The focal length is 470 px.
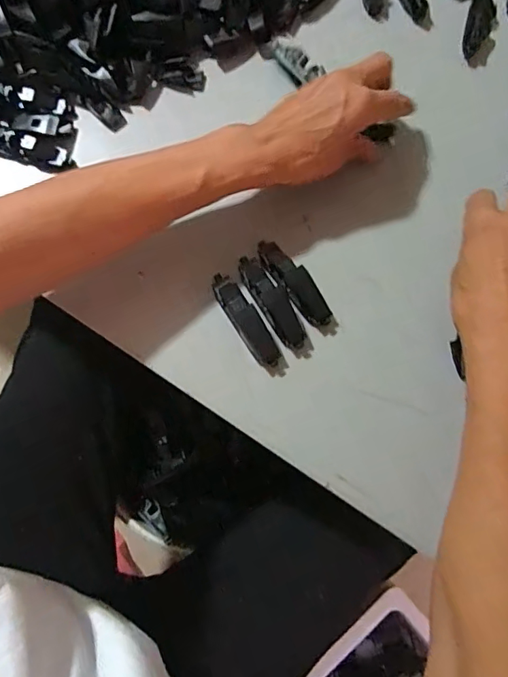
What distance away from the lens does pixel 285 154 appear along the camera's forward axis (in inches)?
13.00

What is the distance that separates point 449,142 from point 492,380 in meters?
0.232

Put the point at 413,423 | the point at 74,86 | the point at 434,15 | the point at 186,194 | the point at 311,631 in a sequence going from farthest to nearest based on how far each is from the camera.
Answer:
the point at 311,631, the point at 434,15, the point at 74,86, the point at 413,423, the point at 186,194

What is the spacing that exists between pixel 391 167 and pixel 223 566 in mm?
436

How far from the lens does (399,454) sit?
348mm

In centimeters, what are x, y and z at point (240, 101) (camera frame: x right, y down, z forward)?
(-1.2, -21.5, 41.7)

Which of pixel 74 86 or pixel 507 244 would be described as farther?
pixel 74 86

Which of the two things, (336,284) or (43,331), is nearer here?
(336,284)

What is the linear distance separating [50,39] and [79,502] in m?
0.447

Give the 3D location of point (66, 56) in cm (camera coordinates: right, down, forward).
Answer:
(-15.9, -23.9, 38.5)

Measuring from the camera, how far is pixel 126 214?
0.299m

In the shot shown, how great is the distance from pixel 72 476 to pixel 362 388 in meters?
0.338

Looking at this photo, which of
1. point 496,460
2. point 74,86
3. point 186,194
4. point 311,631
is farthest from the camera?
point 311,631

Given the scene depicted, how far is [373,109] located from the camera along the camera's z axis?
1.091ft

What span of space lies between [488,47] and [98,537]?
621mm

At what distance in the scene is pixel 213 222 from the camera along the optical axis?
1.242ft

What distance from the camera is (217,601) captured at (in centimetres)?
49.9

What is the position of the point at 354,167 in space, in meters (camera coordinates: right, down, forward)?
(0.085, -0.145, 0.392)

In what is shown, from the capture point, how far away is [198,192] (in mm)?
316

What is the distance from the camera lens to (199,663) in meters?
0.467

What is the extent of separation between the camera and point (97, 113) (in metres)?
0.397

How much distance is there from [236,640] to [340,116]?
0.486 meters

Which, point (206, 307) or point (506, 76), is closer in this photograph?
point (206, 307)
